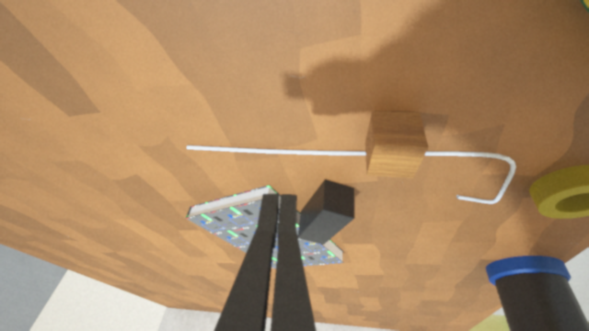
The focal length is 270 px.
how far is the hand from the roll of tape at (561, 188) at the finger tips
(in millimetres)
237 mm.
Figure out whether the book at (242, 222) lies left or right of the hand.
Left.
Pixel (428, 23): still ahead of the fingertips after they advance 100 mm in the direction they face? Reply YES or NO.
NO.
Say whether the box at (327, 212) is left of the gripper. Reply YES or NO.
NO.
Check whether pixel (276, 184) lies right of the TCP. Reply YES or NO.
NO.
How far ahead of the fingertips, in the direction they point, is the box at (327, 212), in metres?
0.08 m.
